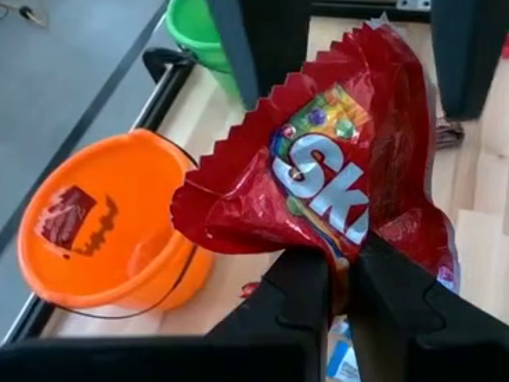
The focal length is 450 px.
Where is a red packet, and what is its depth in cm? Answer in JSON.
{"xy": [311, 180], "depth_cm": 9.2}
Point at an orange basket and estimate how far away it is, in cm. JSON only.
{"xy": [105, 255], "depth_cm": 48.1}
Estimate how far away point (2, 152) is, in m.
1.909
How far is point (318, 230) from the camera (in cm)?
9.1
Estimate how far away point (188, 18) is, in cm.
56.0
